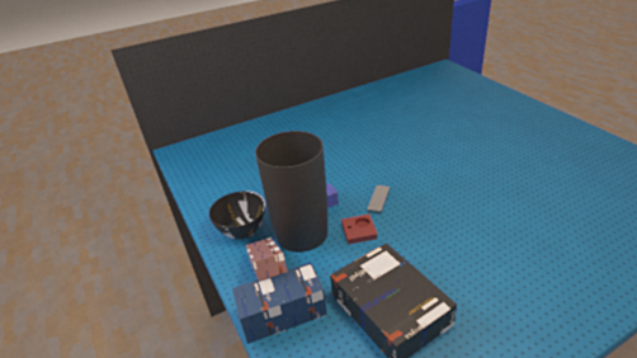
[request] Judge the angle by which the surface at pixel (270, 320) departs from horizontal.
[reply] around 90 degrees
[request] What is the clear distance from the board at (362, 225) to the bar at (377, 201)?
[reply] around 19 mm
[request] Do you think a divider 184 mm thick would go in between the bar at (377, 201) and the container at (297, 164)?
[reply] no
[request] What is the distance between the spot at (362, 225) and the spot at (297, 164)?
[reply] around 183 mm
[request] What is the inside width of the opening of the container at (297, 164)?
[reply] around 117 mm
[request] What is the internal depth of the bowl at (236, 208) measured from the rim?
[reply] around 55 mm
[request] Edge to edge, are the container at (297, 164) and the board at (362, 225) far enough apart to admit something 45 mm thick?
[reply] no
